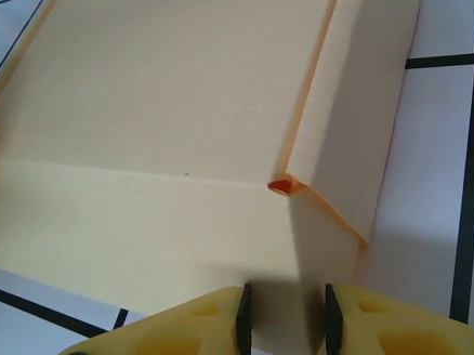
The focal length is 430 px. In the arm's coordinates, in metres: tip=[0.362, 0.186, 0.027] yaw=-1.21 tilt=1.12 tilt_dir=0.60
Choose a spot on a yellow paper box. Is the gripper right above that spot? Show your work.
Yellow paper box: pixel (193, 104)
Going straight down, the gripper lands at: (290, 309)
Error right in the picture ≈ -0.012 m
Error up in the picture ≈ 0.043 m
Picture right, in the arm's axes = (cos(yaw), sin(yaw)) = (cos(-1.21), sin(-1.21)) = (0.353, -0.936)
Picture up, in the arm's axes = (-sin(yaw), cos(yaw)) = (0.936, 0.353)
Move = error right × picture right + error up × picture up = -0.012 × (0.353, -0.936) + 0.043 × (0.936, 0.353) = (0.036, 0.026) m
Target = tip + move = (0.362, 0.186) + (0.036, 0.026) = (0.398, 0.212) m
Distance to move = √(0.036² + 0.026²) = 0.044 m
Lined up (within 0.02 m)? 0.044 ≥ 0.02, so no
